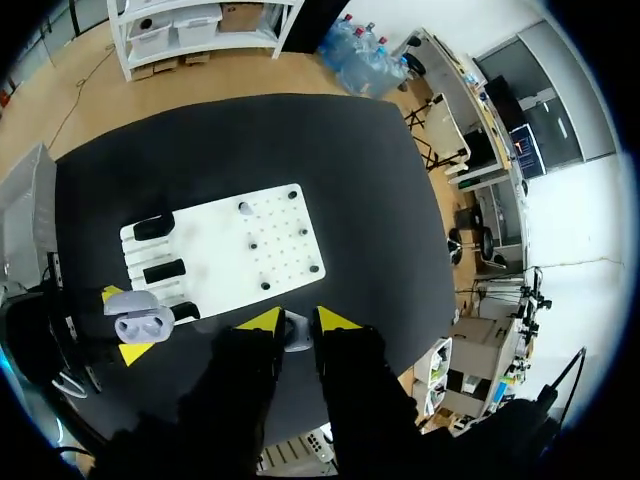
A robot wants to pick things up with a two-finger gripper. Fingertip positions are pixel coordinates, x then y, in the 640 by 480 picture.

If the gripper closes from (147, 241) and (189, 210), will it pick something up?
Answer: No

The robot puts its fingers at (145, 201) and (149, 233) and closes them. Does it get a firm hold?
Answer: No

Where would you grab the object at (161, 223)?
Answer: [[154, 212], [160, 245]]

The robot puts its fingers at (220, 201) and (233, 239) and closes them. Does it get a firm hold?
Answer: No

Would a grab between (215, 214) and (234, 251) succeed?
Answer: No

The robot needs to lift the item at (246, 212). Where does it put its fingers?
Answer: [[235, 221], [253, 205]]

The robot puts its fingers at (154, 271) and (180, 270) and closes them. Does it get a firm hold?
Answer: No

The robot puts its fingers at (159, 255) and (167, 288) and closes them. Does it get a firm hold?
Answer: Yes

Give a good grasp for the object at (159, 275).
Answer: [[163, 255], [171, 285]]

